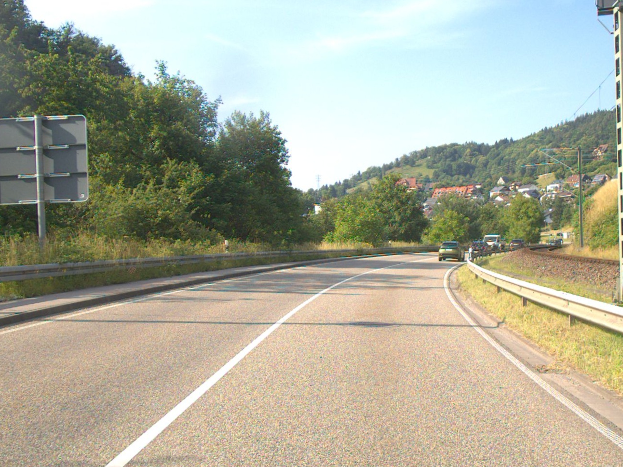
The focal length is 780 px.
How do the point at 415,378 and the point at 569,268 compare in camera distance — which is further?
the point at 569,268

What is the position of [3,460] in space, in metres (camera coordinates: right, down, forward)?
(-2.11, 1.49, 5.50)

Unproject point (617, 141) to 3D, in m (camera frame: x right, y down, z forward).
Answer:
(5.69, -1.63, 14.13)

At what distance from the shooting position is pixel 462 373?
9442 mm

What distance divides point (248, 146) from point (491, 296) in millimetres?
31710

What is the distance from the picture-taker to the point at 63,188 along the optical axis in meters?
22.2

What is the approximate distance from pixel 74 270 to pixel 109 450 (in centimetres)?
1586

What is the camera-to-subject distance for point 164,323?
46.8 ft

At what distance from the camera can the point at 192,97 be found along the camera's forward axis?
158 ft

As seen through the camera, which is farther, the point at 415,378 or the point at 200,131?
the point at 200,131

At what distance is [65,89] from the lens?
32.5 m

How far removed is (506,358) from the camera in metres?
10.7

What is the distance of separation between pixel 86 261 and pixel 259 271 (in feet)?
47.0

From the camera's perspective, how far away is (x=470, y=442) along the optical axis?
6.02 meters

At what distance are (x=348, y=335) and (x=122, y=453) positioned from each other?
758cm

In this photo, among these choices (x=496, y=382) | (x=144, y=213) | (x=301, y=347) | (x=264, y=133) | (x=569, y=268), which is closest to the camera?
(x=496, y=382)

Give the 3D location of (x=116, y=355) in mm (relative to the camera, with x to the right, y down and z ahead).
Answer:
(-2542, 1526, 10373)

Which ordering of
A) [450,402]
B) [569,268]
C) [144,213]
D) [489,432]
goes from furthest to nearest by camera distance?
[144,213]
[569,268]
[450,402]
[489,432]

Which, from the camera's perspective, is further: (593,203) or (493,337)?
(593,203)

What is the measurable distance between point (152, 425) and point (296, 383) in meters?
2.39

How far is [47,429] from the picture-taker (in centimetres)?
636

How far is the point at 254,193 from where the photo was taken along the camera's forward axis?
4400 cm

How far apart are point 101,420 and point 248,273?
84.0ft
